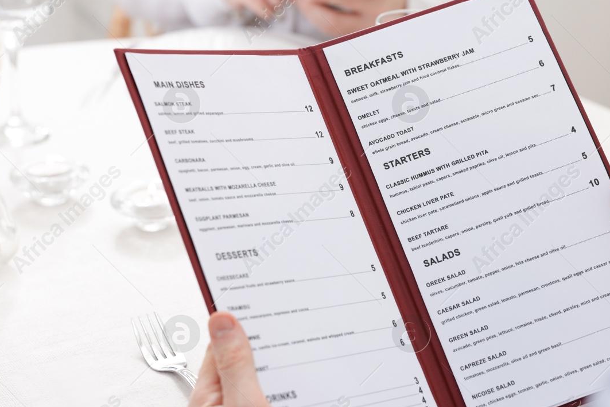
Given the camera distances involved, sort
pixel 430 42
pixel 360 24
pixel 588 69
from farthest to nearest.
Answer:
pixel 588 69 → pixel 360 24 → pixel 430 42

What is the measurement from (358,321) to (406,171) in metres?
0.14

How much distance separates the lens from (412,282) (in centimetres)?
68

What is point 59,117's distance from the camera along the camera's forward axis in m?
1.19

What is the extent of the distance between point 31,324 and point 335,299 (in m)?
0.33

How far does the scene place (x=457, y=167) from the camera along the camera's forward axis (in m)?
0.70

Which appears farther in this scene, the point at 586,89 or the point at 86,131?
the point at 586,89

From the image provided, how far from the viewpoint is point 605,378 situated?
677mm

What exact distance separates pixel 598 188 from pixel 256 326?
1.13 ft

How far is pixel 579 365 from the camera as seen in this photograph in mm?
676

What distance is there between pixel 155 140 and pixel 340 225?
17 centimetres

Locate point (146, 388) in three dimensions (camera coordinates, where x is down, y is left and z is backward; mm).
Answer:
(169, 145, -713)

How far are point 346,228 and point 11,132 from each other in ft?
2.18

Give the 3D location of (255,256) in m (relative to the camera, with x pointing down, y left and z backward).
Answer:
(0.04, 0.04, -0.63)

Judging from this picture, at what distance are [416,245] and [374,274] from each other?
0.15ft

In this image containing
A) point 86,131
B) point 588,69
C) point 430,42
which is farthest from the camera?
point 588,69

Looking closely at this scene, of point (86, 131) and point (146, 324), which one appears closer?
point (146, 324)

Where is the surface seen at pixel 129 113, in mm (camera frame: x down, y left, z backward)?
(-138, 270, -1209)

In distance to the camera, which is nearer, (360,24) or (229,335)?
(229,335)

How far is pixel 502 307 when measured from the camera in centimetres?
68

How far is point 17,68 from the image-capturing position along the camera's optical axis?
120cm

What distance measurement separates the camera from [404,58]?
2.34 feet

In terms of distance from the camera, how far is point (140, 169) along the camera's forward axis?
1.07 meters
